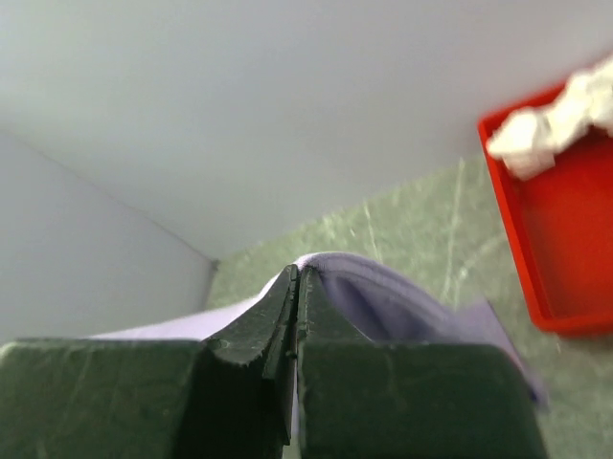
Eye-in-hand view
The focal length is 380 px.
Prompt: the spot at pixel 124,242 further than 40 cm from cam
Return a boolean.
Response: True

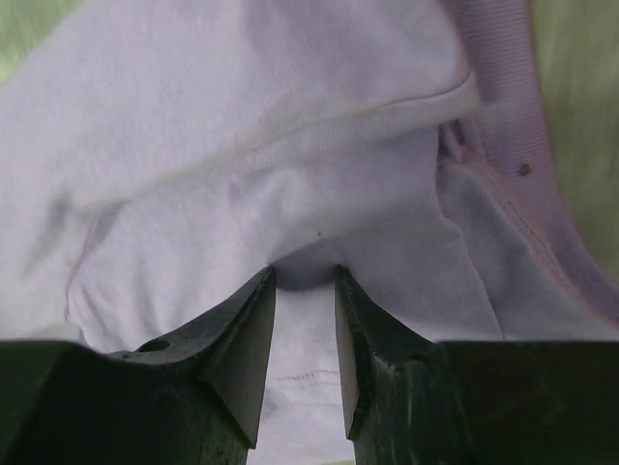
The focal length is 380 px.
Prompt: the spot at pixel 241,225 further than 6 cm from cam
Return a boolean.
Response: True

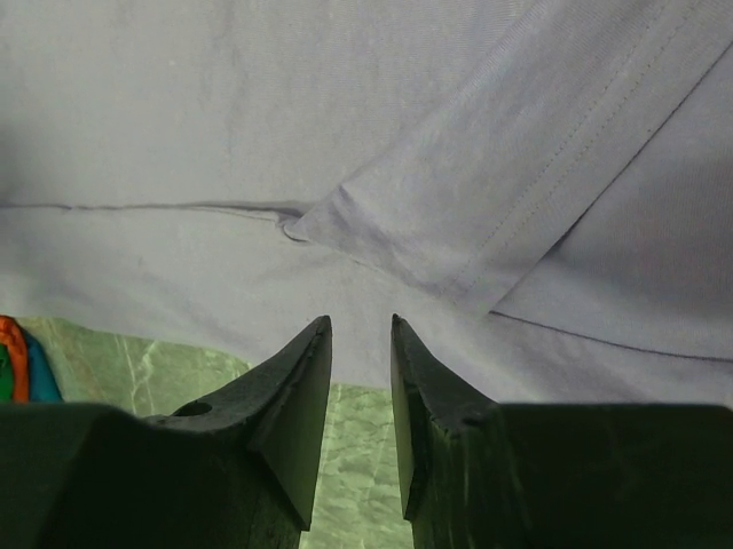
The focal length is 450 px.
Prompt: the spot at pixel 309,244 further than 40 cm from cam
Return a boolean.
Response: False

